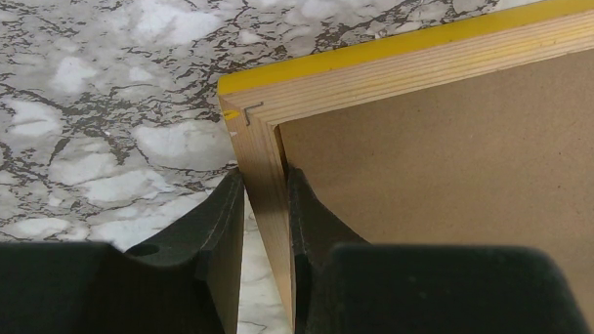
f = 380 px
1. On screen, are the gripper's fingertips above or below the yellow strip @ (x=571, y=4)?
Below.
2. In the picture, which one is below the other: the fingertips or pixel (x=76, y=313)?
Pixel (x=76, y=313).
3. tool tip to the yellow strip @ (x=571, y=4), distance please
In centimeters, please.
12.9 centimetres.
